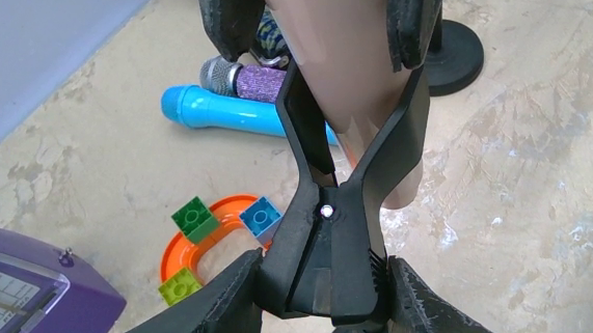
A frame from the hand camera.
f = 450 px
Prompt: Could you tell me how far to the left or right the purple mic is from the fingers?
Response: Lining my fingers up with the purple mic takes a sideways move of 12.9 cm left.

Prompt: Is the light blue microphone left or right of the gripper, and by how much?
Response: Lining my fingers up with the light blue microphone takes a sideways move of 15.9 cm left.

